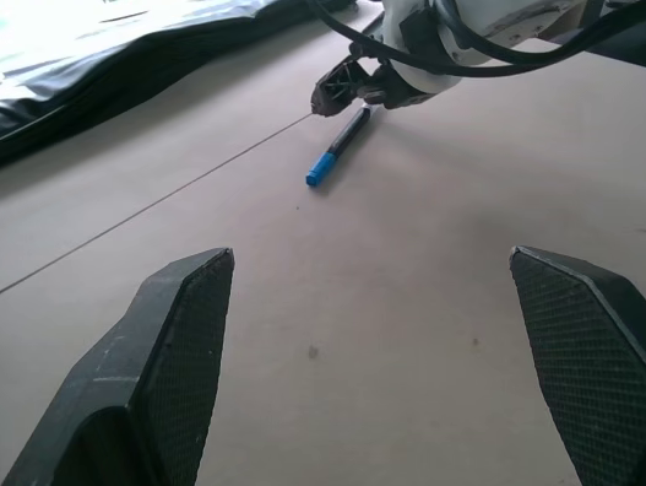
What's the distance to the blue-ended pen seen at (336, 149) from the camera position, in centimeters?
That's 36.4 cm.
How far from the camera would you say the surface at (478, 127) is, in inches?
15.7 in from the camera.
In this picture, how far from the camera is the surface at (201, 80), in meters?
It's about 0.476 m away.
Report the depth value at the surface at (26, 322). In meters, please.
0.241 m or so.
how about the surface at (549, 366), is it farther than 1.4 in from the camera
Yes.
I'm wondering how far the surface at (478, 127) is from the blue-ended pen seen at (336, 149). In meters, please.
About 0.127 m, straight-line.
